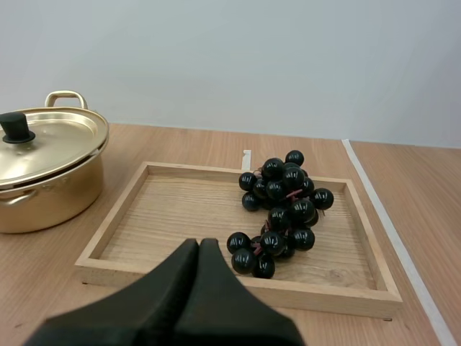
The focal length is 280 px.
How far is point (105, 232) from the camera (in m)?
0.257
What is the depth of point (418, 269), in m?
0.262
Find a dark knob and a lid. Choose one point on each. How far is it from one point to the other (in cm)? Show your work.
Dark knob: pixel (13, 122), depth ~ 26.9 cm
Lid: pixel (44, 140), depth ~ 28.7 cm
Difference in the image plane ~ 2.4 cm
Depth difference = 28.7 - 26.9 = 1.8 cm
Straight-line distance = sqrt(difference in the image plane**2 + depth difference**2) = sqrt(2.4**2 + 1.8**2) = 3.0 cm
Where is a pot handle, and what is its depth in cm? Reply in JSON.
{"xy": [61, 94], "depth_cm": 36.2}
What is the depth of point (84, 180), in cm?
28.7
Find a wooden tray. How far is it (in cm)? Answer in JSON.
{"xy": [170, 203], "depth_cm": 31.4}
